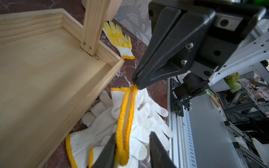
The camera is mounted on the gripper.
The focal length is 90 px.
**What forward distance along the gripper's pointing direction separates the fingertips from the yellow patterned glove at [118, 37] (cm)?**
43.2

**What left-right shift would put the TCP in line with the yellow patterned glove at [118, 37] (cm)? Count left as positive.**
7.6

